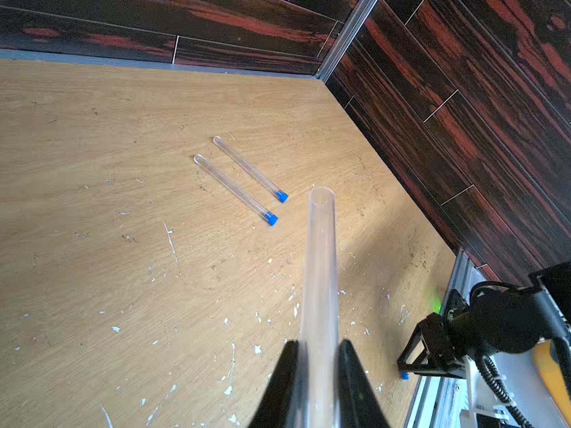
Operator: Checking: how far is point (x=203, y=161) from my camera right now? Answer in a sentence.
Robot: Point (x=203, y=161) is at a depth of 41.4 cm.
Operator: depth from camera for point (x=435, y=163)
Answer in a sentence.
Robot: Relative to the camera, point (x=435, y=163) sits at a depth of 68.3 cm.
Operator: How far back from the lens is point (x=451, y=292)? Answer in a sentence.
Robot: Along the camera's viewing axis, point (x=451, y=292) is 57.9 cm out.
